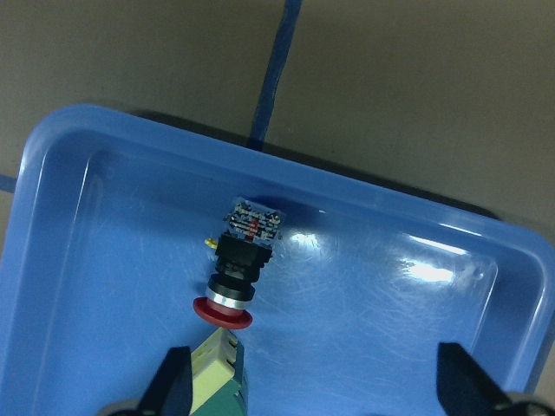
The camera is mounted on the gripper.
Question: What's the distance from my viewpoint to pixel x=135, y=334 (centimetres)?
Answer: ~27.0 centimeters

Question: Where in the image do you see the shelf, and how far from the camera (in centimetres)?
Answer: Shelf not found

Question: What's the distance to the button from the camera position (centimetres)?
Answer: ~23.8 centimeters

